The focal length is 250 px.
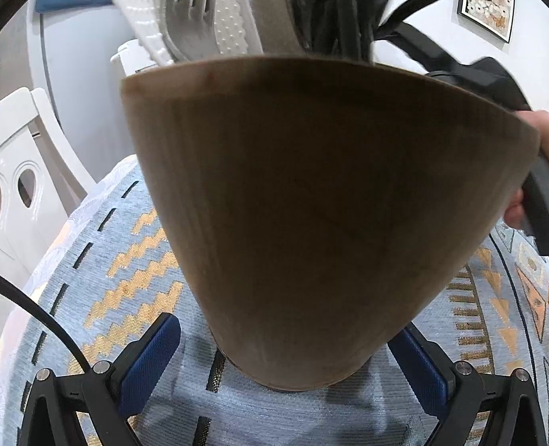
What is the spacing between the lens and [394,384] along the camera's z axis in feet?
0.335

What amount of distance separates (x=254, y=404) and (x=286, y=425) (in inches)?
0.79

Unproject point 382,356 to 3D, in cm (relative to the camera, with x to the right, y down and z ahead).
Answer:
(6.1, 7.3, 11.6)

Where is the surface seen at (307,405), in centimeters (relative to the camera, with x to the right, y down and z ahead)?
(1.6, 9.0, 10.0)

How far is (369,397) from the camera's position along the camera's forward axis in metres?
0.099

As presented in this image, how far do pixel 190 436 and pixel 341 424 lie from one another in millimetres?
77

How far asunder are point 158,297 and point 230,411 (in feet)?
0.285

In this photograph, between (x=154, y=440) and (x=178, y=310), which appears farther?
(x=178, y=310)

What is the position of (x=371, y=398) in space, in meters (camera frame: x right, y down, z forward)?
(0.050, 0.089, 0.098)

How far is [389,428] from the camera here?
0.084 m

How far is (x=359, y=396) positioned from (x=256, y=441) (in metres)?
0.057

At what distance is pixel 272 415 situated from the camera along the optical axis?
3.79 inches

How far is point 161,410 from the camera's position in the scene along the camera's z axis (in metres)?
0.094

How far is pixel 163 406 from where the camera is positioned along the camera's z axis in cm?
9.6

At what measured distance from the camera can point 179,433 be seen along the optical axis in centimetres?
8.5

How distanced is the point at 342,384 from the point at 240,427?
57mm

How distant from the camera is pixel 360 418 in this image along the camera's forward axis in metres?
0.091

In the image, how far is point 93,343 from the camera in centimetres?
11.8

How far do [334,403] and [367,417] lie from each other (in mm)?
20

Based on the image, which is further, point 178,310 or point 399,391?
point 178,310
